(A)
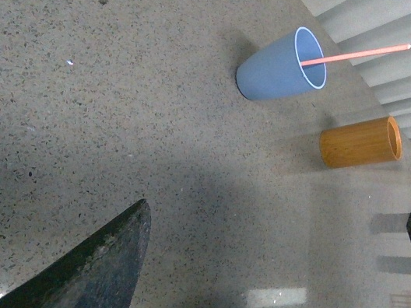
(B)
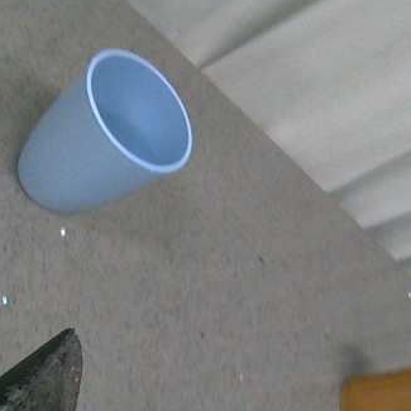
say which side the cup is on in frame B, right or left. left
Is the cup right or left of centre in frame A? right
